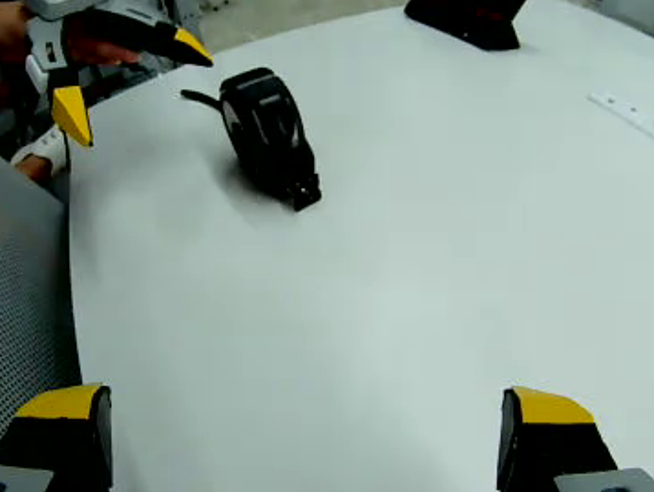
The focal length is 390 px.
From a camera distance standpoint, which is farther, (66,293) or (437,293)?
(66,293)

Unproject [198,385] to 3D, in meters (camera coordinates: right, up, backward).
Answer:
(-0.070, -0.079, -0.197)

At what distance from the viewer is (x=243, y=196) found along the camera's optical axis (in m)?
0.30

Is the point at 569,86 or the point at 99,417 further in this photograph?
the point at 569,86

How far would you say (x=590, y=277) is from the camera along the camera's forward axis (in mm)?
221

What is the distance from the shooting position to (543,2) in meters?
0.71

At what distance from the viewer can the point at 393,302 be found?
22.6 cm

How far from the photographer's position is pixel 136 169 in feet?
1.12

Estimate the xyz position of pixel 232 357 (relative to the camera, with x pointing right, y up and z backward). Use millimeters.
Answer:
(-52, -64, -208)

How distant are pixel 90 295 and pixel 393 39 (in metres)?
0.52

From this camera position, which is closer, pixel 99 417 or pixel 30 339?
pixel 99 417

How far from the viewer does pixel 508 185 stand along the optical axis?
28.5cm

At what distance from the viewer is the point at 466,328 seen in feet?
0.69

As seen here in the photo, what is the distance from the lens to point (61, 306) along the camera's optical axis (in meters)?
0.26

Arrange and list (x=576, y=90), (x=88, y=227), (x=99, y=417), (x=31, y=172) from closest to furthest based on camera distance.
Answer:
(x=99, y=417) → (x=88, y=227) → (x=576, y=90) → (x=31, y=172)

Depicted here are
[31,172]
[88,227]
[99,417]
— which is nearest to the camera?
[99,417]

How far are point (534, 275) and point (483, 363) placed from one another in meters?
0.07

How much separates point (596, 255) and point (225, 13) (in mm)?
3772

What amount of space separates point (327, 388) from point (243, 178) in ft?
0.63

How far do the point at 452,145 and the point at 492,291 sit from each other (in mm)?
155

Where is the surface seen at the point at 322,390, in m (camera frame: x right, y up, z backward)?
(-0.002, -0.076, -0.193)

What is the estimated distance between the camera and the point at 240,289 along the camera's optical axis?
24.0 cm

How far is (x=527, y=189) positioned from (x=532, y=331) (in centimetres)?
13.0
